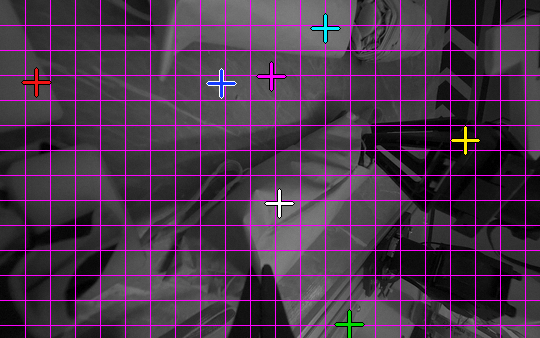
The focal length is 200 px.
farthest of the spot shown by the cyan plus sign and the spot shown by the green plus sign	spot shown by the green plus sign
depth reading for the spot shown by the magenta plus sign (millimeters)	155
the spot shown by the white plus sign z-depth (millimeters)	127
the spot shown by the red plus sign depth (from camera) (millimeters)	60
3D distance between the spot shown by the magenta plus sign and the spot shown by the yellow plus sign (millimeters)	153
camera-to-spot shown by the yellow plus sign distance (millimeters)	158
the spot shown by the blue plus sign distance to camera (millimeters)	128
